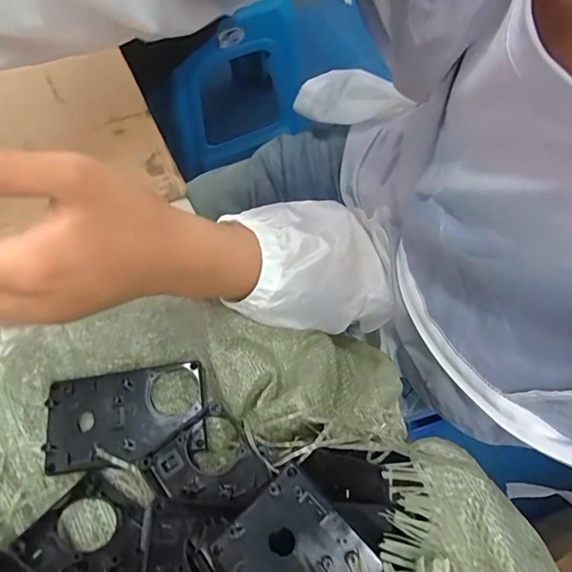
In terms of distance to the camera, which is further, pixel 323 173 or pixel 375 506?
pixel 323 173

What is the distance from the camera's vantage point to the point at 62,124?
39.4cm

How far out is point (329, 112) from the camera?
0.542 m

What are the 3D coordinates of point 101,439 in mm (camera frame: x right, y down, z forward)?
(-118, 98, 285)

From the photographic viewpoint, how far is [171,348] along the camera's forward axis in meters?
0.324

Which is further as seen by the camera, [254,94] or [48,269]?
[254,94]

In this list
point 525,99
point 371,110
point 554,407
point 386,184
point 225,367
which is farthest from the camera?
point 371,110

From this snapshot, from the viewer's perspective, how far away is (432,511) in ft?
0.664

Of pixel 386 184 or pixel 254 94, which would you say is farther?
pixel 254 94

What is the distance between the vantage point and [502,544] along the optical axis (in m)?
0.209

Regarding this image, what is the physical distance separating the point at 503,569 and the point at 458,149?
9.06 inches

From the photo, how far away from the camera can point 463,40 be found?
23.8 centimetres

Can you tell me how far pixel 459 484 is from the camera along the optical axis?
218 mm

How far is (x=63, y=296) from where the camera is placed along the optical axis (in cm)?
22.8

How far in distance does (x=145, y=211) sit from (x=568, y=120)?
0.687 feet

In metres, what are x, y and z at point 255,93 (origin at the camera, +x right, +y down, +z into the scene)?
(-0.080, -0.503, 1.170)

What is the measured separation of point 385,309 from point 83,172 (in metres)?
0.239

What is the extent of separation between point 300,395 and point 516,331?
129mm

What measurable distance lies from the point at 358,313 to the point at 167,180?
7.60 inches

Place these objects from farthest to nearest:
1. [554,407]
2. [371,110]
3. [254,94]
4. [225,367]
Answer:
[254,94]
[371,110]
[225,367]
[554,407]

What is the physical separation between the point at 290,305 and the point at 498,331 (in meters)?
0.130

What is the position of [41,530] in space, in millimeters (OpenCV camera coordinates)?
(-139, 139, 254)

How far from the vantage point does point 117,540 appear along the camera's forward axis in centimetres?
26.8
